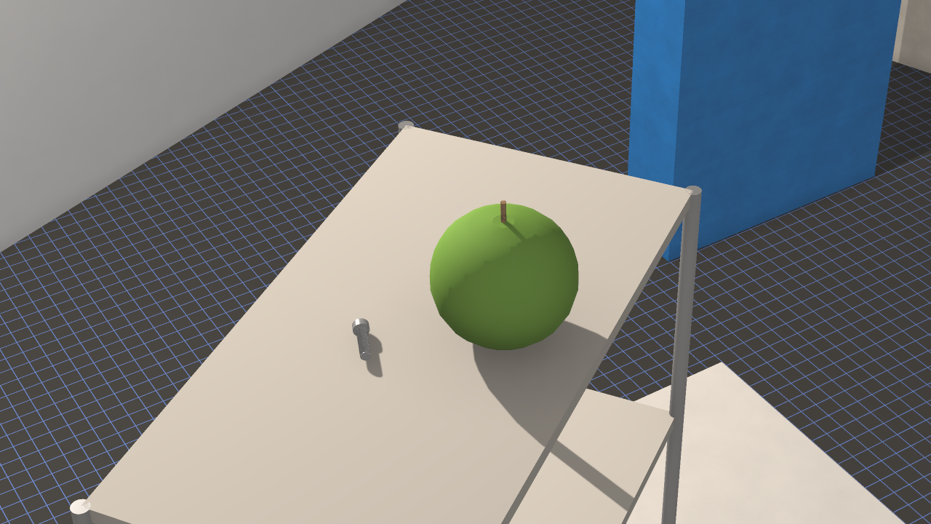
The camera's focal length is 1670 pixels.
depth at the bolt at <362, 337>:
75 centimetres.
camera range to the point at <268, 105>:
370 centimetres.
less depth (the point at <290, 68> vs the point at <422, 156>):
The point at <422, 156>.
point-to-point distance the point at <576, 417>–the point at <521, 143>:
265 centimetres.
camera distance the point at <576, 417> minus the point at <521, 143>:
-263 centimetres.
